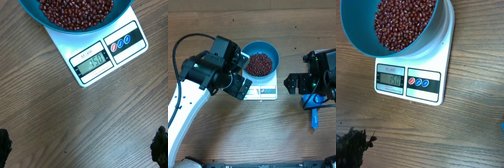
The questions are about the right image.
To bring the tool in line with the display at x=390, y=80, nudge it left.
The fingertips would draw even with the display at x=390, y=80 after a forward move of 21.1 centimeters.
